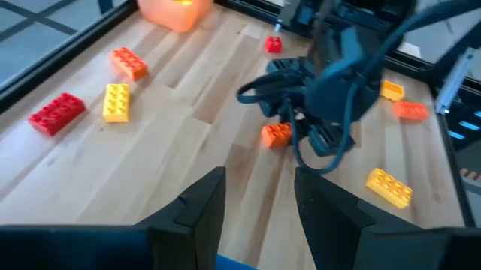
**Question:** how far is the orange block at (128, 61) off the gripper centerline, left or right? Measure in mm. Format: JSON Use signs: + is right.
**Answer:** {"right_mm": -210}

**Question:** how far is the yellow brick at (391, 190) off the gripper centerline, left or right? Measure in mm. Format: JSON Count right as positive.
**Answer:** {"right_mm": 225}

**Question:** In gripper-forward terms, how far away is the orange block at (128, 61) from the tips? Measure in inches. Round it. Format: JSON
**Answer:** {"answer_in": 14}

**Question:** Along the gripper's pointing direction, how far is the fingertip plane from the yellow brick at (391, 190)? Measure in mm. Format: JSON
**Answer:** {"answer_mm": 234}

